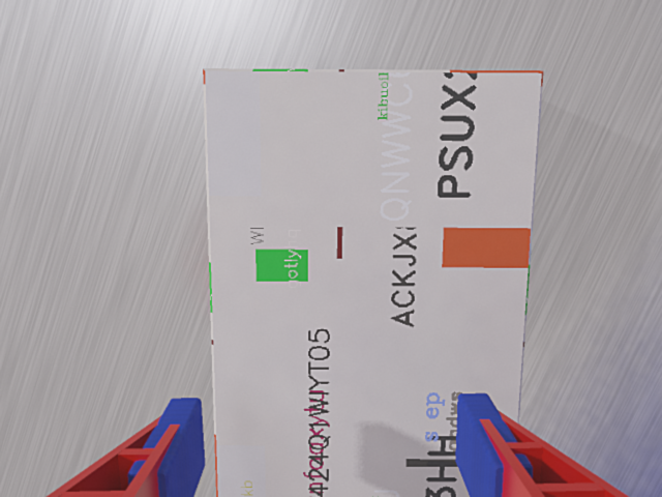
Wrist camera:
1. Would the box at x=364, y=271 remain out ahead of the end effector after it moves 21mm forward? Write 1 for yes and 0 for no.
1
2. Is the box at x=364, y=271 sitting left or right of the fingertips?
Right
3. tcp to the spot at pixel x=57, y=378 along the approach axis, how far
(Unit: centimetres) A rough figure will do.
7cm
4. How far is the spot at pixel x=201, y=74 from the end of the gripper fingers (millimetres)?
127mm
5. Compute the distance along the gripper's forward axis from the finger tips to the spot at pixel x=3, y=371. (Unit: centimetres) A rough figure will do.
7cm
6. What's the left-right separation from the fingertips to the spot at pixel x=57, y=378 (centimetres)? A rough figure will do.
Left by 10cm
